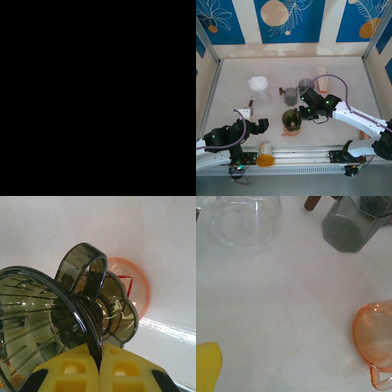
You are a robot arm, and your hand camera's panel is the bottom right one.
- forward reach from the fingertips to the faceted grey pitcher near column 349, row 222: 245 mm.
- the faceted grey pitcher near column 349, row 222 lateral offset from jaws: Right by 47 mm.
